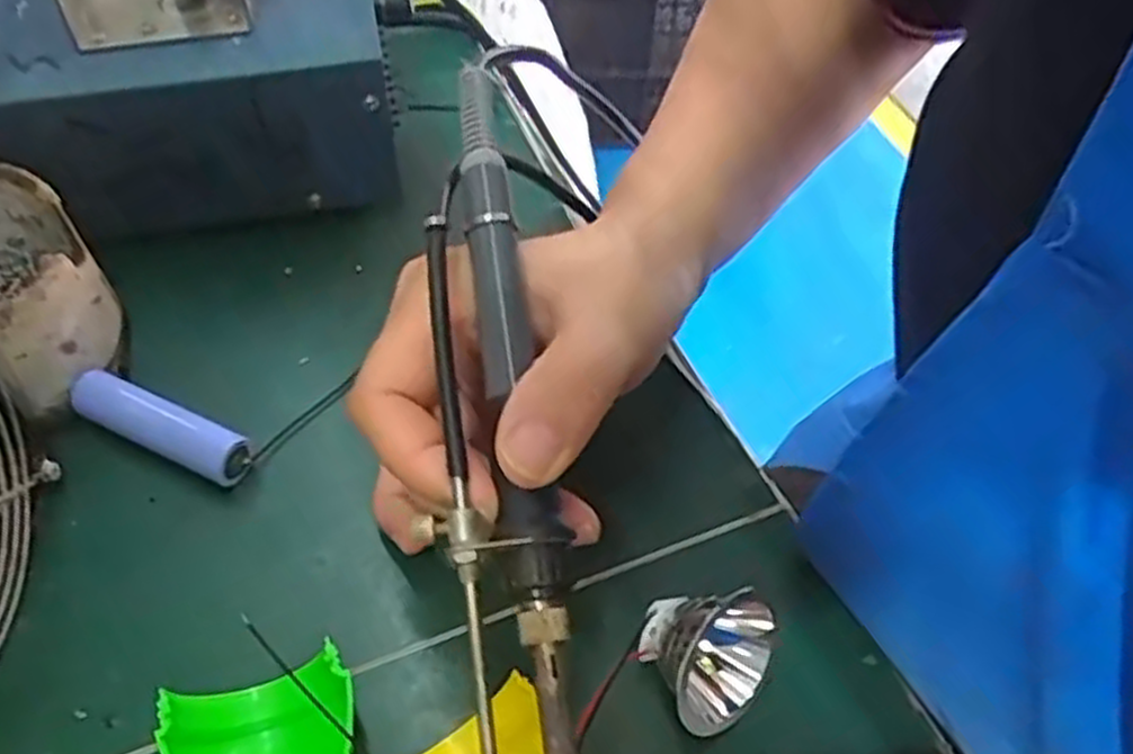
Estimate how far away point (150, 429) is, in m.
0.31
